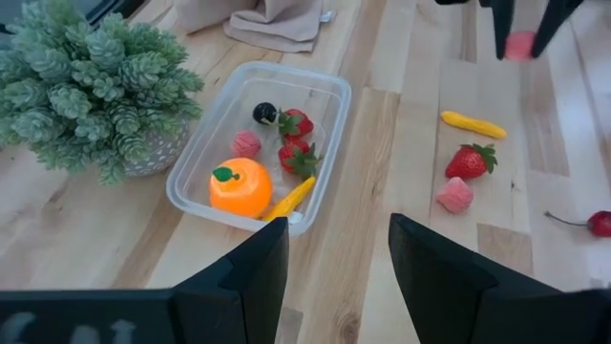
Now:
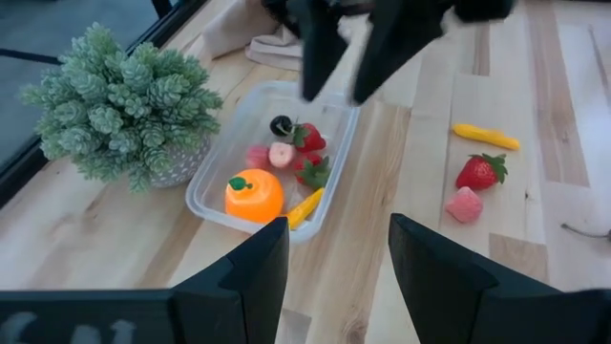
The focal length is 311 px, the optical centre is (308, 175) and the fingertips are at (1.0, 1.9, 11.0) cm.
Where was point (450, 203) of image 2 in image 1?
[441, 193]
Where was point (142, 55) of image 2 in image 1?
[111, 28]
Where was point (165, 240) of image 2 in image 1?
[142, 235]
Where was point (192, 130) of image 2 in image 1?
[170, 115]
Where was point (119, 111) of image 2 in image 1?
[86, 92]
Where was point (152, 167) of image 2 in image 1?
[127, 157]
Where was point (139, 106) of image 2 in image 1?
[110, 87]
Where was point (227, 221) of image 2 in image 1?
[212, 214]
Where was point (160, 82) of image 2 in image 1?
[135, 61]
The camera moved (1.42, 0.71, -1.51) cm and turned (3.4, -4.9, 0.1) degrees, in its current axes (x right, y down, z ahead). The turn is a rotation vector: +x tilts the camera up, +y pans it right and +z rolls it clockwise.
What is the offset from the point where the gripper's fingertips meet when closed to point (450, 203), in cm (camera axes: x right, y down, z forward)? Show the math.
In image 1: (441, 193)
Lens distortion: small
Without the rotation = (441, 193) rotated by (-3.4, 4.9, -0.1) degrees = (475, 212)
Parallax in x = 475 - 450 = 25 px
Pixels from centre = 475 - 308 = 167 px
Depth = (focal length * move right - pixels from centre * move ahead) / parallax = (311 * 1.42 - 167 * (-1.51)) / 25 = (441.62 - (-252.17)) / 25 = 693.79 / 25 = 27.8 cm
Right of the camera = (x - centre x) * depth / focal length = (450 - 308) * 27.8 / 311 = 12.7 cm
Down from the camera = (y - centre y) * depth / focal length = (203 - 175) * 27.8 / 311 = 2.5 cm
Offset = (right, down, depth) - fingertips = (12.7, 2.5, 27.8) - (1.0, 1.9, 11.0) = (11.7, 0.6, 16.8) cm
Between the fingers? no
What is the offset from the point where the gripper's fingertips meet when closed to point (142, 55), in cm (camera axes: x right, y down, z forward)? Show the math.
In image 1: (111, 28)
Lens distortion: small
Without the rotation = (111, 28) rotated by (-3.4, 4.9, -0.1) degrees = (150, 57)
Parallax in x = 150 - 142 = 8 px, too small to triangulate
Depth by eye ≈ 25.0 cm
Right of the camera ≈ -13.5 cm
Down from the camera ≈ -9.7 cm
Offset = (right, down, depth) - fingertips = (-13.5, -9.7, 25.0) - (1.0, 1.9, 11.0) = (-14.5, -11.6, 14.0) cm
Between the fingers? no
